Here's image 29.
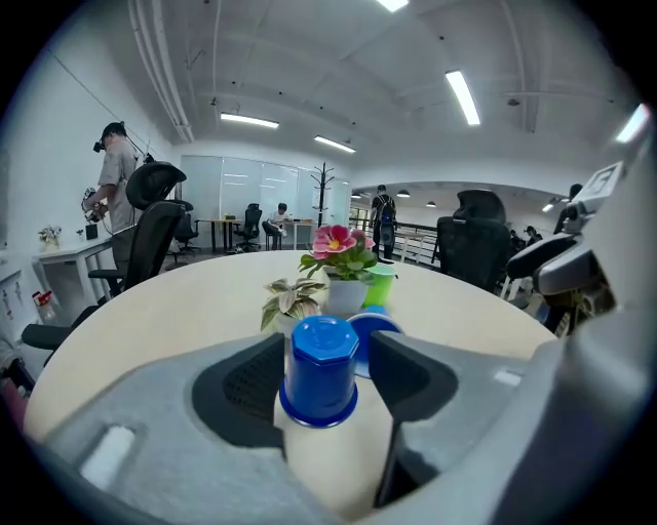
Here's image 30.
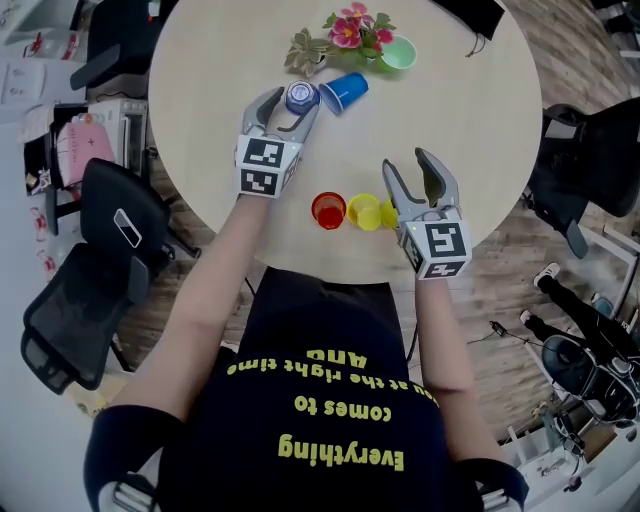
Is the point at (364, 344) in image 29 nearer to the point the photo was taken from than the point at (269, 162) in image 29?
Yes.
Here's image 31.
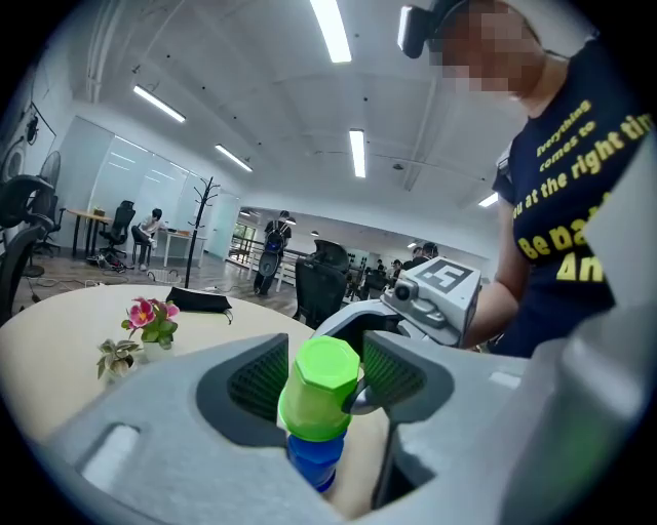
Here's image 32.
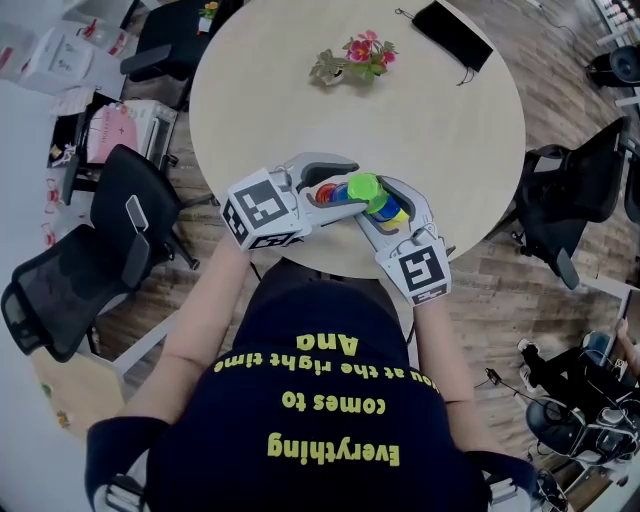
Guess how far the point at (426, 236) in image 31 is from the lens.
I'd estimate 3.70 metres.
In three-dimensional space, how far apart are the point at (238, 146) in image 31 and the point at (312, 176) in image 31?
Somewhere around 2.41 metres.
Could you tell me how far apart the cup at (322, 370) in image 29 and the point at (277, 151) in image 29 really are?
Straight line: 5.13 metres.
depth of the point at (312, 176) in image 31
Close to 4.46 metres.
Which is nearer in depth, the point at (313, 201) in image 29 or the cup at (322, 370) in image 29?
The cup at (322, 370) in image 29 is in front.
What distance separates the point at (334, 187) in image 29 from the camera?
About 5.29 metres.
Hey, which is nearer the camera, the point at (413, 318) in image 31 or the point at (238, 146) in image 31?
the point at (413, 318) in image 31
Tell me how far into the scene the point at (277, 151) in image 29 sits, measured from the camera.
It's about 3.85 metres away.
